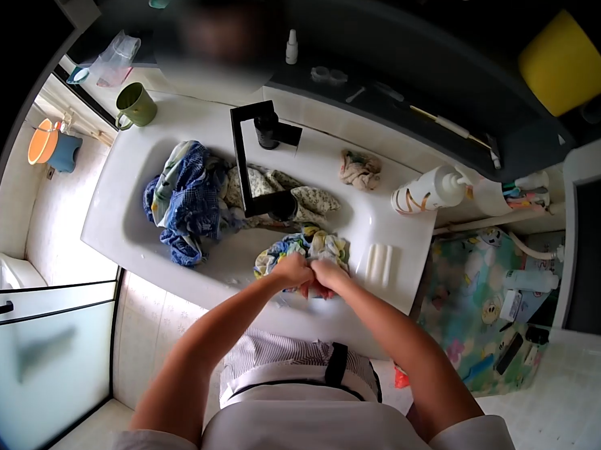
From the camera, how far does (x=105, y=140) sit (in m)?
1.132

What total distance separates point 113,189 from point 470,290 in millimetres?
1052

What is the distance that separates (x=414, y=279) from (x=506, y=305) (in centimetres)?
38.5

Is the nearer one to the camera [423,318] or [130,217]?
[130,217]

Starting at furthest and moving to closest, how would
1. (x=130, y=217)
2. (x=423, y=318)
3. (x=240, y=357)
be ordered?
(x=423, y=318) > (x=130, y=217) > (x=240, y=357)

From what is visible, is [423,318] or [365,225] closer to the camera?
[365,225]

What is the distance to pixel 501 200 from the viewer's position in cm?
40.3

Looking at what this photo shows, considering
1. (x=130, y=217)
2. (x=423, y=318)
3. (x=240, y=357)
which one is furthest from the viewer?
(x=423, y=318)

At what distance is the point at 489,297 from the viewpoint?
56.2 cm

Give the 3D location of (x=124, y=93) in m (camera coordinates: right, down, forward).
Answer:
(-0.468, -0.339, 0.456)

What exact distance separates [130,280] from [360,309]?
4.980ft

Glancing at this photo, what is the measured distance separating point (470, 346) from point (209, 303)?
2.407 ft

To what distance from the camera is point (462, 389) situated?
0.719 feet

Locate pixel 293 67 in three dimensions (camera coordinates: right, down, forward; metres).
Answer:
(-0.013, -0.221, 0.296)

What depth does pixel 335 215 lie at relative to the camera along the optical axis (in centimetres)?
62.3

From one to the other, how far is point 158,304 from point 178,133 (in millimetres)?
1197

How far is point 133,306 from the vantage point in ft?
4.199

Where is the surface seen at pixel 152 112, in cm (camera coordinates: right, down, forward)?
(-40.1, -29.7, 52.7)

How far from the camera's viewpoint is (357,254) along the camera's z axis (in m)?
0.568

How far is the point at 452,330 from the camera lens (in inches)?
23.80

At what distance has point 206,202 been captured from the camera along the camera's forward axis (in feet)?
1.728

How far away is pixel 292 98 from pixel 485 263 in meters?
0.699
